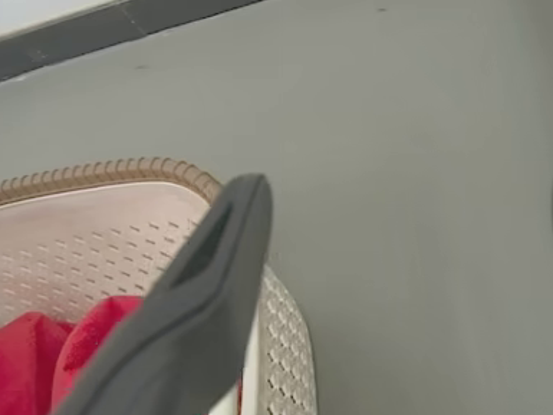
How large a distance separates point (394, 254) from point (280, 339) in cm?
13.0

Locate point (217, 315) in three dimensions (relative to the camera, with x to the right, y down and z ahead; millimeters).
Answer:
(-7, 12, 86)

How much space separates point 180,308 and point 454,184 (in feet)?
1.30

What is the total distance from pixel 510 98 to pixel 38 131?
0.40 m

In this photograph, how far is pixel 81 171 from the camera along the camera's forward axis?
1.235 feet

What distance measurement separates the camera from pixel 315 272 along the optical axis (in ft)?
1.55

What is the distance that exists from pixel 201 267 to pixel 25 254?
37.4cm

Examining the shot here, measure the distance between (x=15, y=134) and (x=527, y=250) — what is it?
1.491 feet

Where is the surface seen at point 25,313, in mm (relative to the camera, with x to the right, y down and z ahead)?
(-153, 65, 470)

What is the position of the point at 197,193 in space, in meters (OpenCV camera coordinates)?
(-0.036, -0.008, 0.352)

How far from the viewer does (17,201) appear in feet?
1.31

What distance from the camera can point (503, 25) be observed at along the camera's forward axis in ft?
1.63

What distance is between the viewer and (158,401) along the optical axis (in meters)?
0.08

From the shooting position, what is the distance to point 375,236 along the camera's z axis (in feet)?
1.53

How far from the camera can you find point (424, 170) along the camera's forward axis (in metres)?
0.47

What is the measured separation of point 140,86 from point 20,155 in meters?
0.12

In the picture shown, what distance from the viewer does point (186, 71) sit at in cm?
60.6

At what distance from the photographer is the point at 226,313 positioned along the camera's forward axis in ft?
0.29
